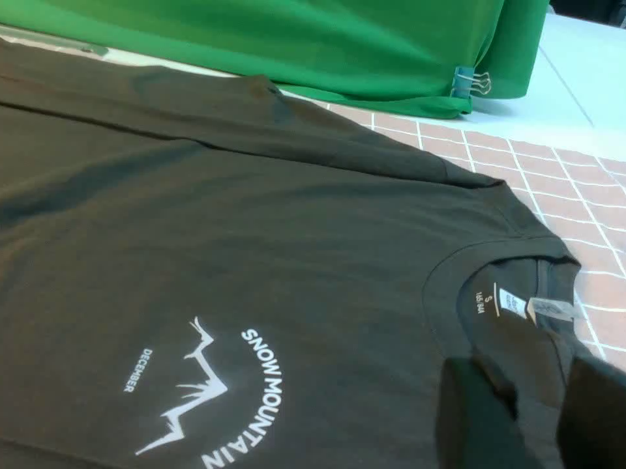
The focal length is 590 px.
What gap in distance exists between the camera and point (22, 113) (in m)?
0.503

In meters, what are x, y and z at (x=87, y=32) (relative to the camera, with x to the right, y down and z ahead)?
(-0.266, -0.238, 0.704)

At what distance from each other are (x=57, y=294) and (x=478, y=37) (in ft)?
1.775

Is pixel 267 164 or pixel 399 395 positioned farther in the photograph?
pixel 267 164

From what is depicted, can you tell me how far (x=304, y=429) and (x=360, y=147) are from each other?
0.324m

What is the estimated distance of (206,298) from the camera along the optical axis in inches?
14.09

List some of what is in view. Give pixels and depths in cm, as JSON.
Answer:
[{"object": "clip", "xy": [467, 85], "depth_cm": 71.0}, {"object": "small label", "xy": [510, 302], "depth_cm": 40.6}]

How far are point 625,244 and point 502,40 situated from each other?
301 mm

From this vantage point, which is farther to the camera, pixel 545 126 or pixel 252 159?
pixel 545 126

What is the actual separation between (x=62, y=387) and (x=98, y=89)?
359 millimetres

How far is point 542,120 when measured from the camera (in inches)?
29.42

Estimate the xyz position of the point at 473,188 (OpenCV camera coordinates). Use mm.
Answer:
(148, -42, 547)

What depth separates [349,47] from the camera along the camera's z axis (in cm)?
70.0

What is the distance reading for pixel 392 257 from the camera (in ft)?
1.407

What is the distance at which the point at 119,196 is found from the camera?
1.403ft

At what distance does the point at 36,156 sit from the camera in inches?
17.72

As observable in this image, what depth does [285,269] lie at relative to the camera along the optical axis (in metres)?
0.396

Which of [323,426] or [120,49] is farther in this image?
[120,49]
